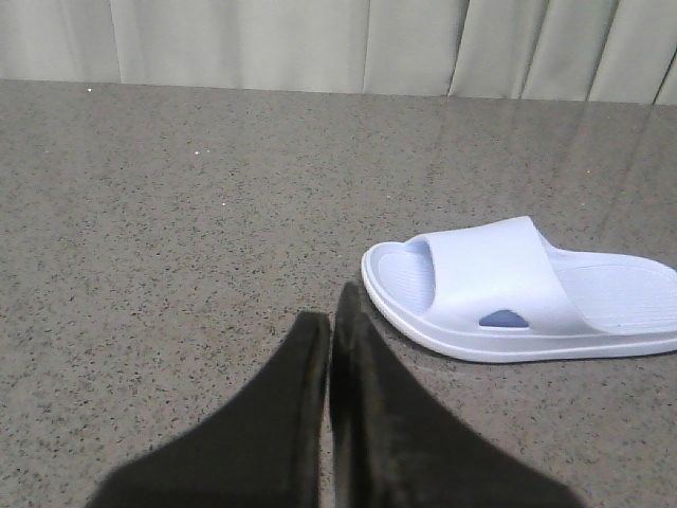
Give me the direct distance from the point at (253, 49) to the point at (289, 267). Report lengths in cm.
37.7 centimeters.
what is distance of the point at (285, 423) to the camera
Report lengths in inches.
2.7 inches.
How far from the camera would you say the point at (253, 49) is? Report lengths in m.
0.670 meters.
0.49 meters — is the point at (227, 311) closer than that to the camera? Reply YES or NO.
YES.
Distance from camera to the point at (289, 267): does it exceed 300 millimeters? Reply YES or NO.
YES.
